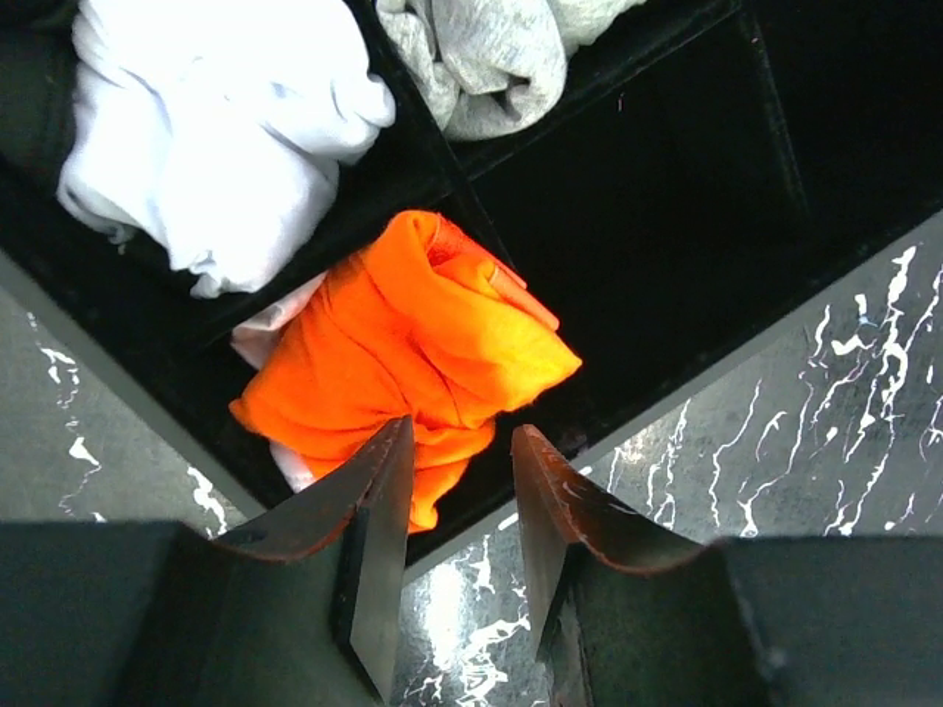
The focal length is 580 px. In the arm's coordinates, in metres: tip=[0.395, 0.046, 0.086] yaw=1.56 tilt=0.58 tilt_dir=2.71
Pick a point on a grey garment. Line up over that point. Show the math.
Grey garment: at (486, 59)
Going straight down, the gripper lands at: (458, 419)
Gap right in the image ≈ 0.004 m
Gap up in the image ≈ 0.088 m
Image right, in the arm's axes = (cos(yaw), sin(yaw)) = (cos(1.56), sin(1.56)) = (0.011, 1.000)
Image up, in the arm's axes = (-sin(yaw), cos(yaw)) = (-1.000, 0.011)
Move = gap right * image right + gap up * image up = 0.004 * (0.011, 1.000) + 0.088 * (-1.000, 0.011) = (-0.088, 0.005) m
Goal = tip + move = (0.395, 0.046) + (-0.088, 0.005) = (0.307, 0.051) m
Length of the move = sqrt((-0.088)^2 + 0.005^2) = 0.088 m
Lined up to begin with (within 0.02 m)? 0.088 >= 0.02, so no
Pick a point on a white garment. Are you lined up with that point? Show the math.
White garment: at (221, 109)
Going straight down, the gripper lands at: (458, 419)
Gap right in the image ≈ -0.053 m
Gap up in the image ≈ 0.077 m
Image right, in the arm's axes = (cos(yaw), sin(yaw)) = (cos(1.56), sin(1.56)) = (0.011, 1.000)
Image up, in the arm's axes = (-sin(yaw), cos(yaw)) = (-1.000, 0.011)
Move = gap right * image right + gap up * image up = -0.053 * (0.011, 1.000) + 0.077 * (-1.000, 0.011) = (-0.078, -0.052) m
Goal = tip + move = (0.395, 0.046) + (-0.078, -0.052) = (0.317, -0.006) m
Length of the move = sqrt((-0.078)^2 + (-0.052)^2) = 0.094 m
Lined up (within 0.02 m)? 0.094 >= 0.02, so no
